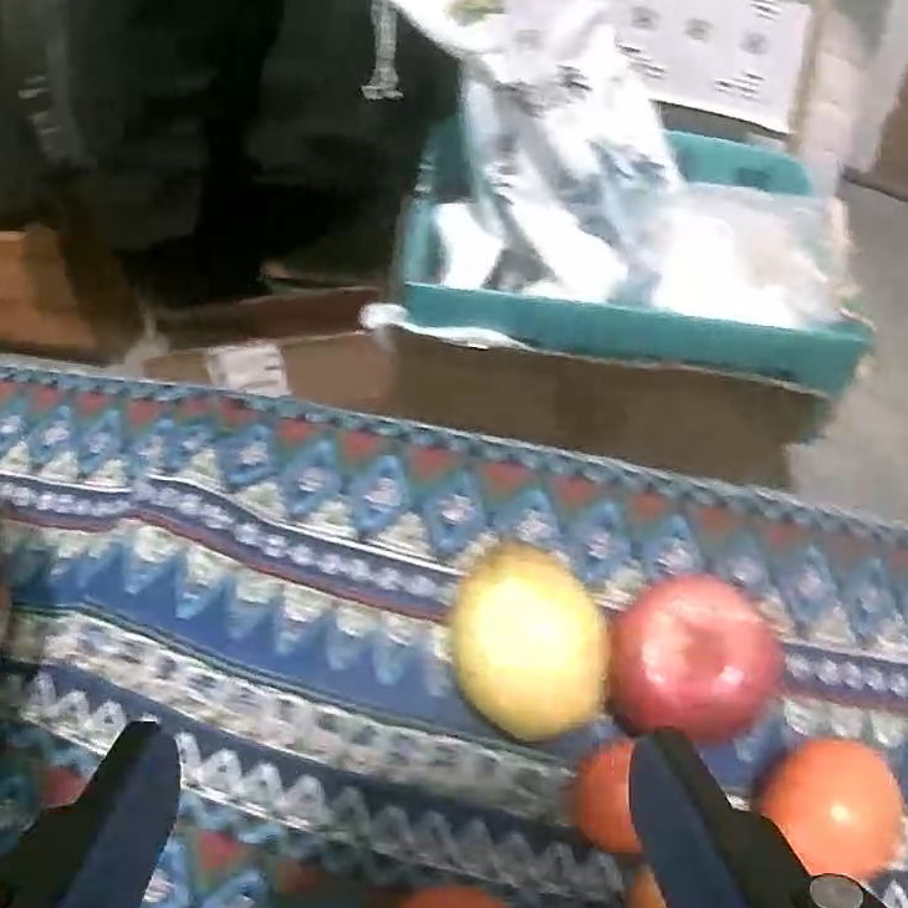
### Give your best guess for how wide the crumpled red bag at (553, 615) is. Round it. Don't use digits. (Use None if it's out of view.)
None

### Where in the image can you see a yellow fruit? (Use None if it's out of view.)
(530, 642)

